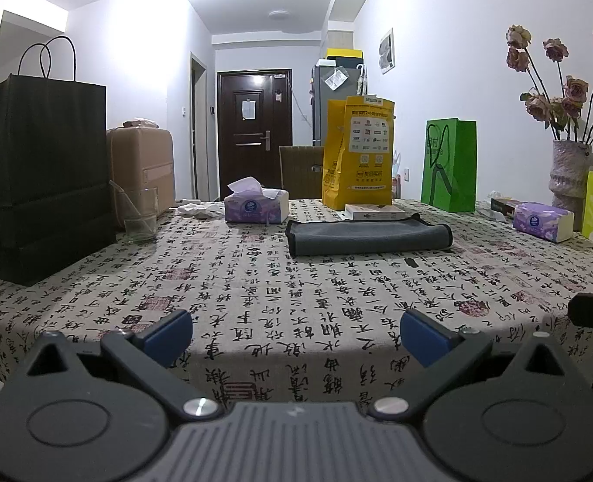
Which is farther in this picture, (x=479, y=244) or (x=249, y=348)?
(x=479, y=244)

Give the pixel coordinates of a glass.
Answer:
(141, 216)

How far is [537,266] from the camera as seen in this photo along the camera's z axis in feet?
1.452

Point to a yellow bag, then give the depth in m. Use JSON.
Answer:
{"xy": [358, 155], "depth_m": 0.820}

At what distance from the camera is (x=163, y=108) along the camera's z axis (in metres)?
2.754

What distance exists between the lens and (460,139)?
80.4 centimetres

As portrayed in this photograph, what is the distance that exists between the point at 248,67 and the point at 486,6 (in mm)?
4326

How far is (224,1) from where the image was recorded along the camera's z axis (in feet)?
10.102

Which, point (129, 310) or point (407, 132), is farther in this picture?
point (407, 132)

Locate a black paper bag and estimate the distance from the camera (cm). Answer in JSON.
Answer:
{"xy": [44, 177], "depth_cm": 39.5}

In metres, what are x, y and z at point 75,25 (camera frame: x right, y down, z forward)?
(-2.460, -2.361, 2.372)

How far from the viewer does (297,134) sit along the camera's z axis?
15.883ft

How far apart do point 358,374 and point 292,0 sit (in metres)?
4.140

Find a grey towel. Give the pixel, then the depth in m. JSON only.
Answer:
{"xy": [369, 238], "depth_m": 0.532}

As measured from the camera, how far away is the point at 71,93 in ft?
1.397

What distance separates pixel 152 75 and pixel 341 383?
129.08 inches

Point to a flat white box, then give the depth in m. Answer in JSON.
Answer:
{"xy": [375, 212], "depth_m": 0.754}

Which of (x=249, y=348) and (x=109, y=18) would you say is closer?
(x=249, y=348)

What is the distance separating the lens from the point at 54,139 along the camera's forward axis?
1.329 ft

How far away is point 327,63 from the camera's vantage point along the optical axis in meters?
3.132

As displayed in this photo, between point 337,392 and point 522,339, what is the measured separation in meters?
0.215

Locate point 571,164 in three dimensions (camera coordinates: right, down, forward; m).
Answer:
(0.715, -0.191, 0.605)

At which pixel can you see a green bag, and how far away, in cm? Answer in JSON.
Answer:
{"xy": [450, 166], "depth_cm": 84.5}
